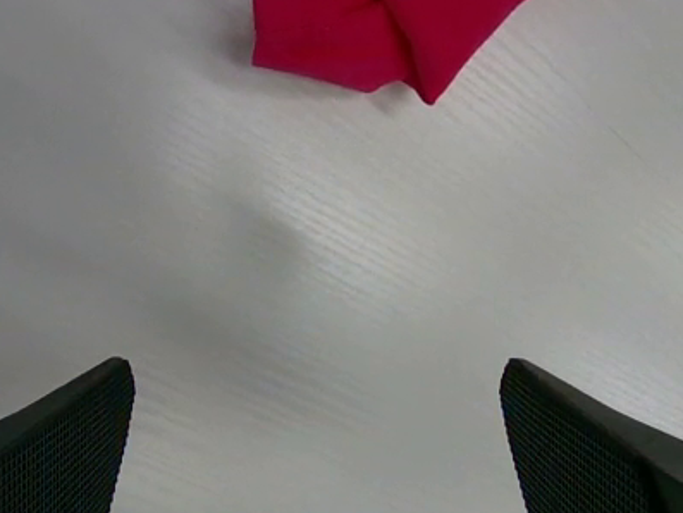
more remote of the point at (x=647, y=147) and the point at (x=171, y=395): point at (x=647, y=147)
more remote of the point at (x=356, y=16) and the point at (x=527, y=216): point at (x=527, y=216)
farther object (the point at (x=50, y=315) | the point at (x=608, y=9)): point at (x=608, y=9)
distance from camera to the point at (x=109, y=475) (cm): 12.9
the point at (x=50, y=315) → the point at (x=356, y=16) length (cm): 12.6
